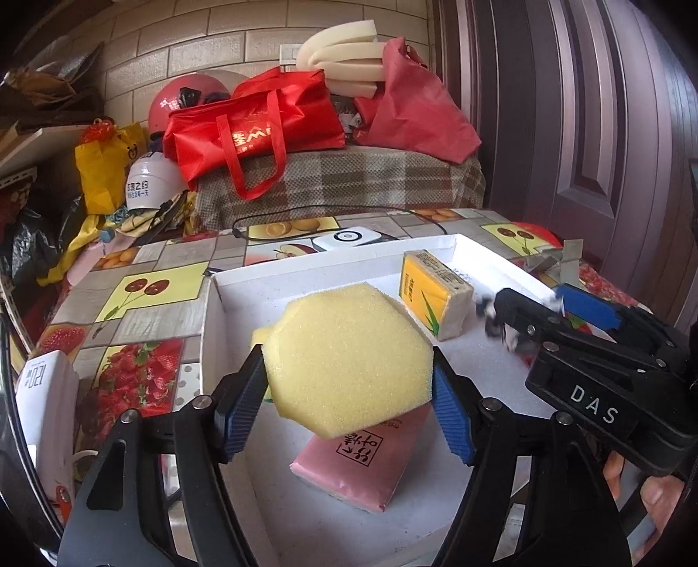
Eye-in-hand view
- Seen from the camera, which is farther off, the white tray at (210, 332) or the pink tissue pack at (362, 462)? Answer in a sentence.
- I think the white tray.
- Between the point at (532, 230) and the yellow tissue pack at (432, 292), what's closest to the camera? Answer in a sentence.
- The yellow tissue pack at (432, 292) is closer.
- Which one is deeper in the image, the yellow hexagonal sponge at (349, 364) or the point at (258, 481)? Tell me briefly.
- The point at (258, 481), by depth.
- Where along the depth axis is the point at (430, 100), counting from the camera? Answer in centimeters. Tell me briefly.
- Depth: 50.7 cm.
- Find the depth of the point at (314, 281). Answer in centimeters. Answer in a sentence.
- The camera is 26.8 cm from the point at (314, 281).
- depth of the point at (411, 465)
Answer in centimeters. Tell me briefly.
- Roughly 12.6 cm.
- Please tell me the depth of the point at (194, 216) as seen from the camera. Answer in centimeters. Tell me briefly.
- 52.5 cm.
